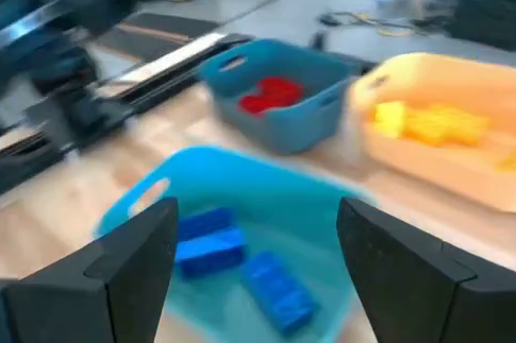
Query: Would you say the blue block near (287, 304) is less than 0.08 metres from the gripper's fingertips?
Options: Yes | No
Result: No
